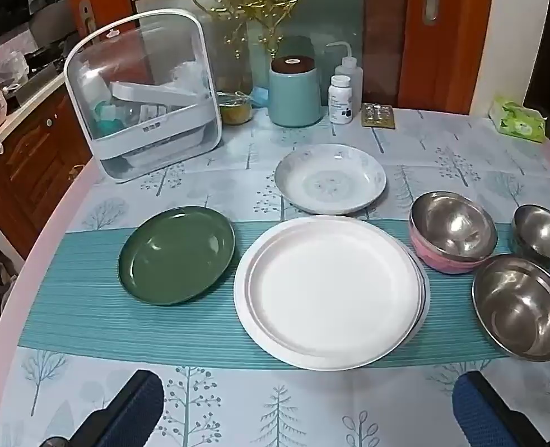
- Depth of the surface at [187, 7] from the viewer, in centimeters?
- It's 66.9cm away.
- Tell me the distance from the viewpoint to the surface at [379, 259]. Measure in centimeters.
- Around 44.8cm.
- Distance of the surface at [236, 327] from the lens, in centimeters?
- 39.7cm or so.
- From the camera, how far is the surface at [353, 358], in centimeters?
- Estimated at 33.8cm.
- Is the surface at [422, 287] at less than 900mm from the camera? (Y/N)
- Y
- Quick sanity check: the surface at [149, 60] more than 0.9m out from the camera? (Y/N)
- N
